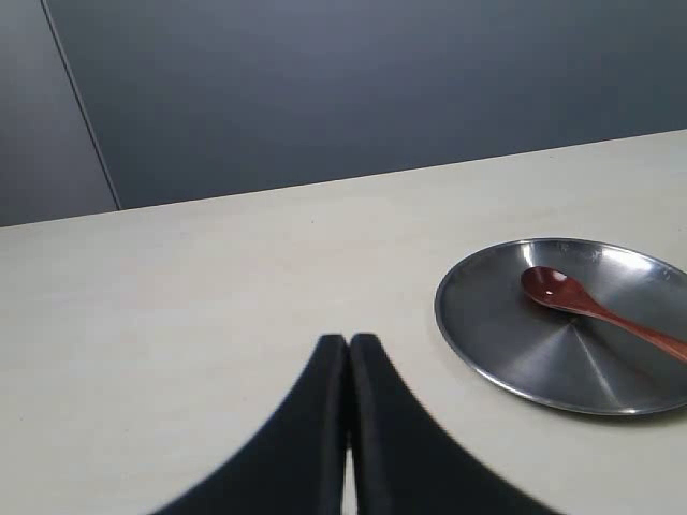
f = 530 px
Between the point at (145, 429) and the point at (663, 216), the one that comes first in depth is the point at (145, 429).
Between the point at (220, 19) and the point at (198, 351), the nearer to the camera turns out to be the point at (198, 351).
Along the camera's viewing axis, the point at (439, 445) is 74 mm out.
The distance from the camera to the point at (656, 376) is 339 mm.
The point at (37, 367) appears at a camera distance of 431 mm.
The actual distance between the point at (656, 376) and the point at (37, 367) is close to 455 mm.
